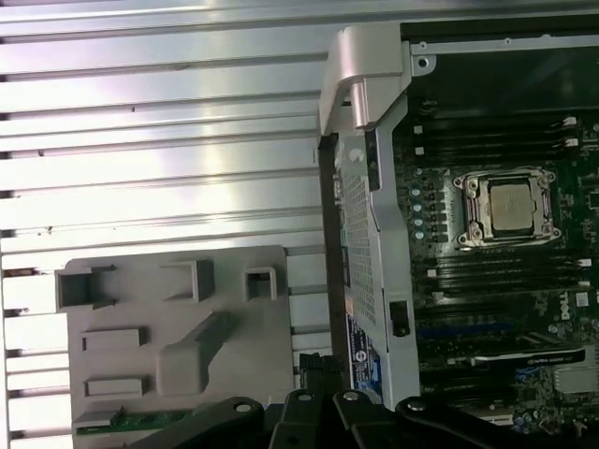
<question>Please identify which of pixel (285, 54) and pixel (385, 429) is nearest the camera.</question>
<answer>Pretty sure it's pixel (385, 429).</answer>
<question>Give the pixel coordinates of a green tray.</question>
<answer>This image doesn't seem to have a green tray in it.</answer>
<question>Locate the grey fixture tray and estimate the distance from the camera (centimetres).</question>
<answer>(243, 374), 36.1 cm</answer>
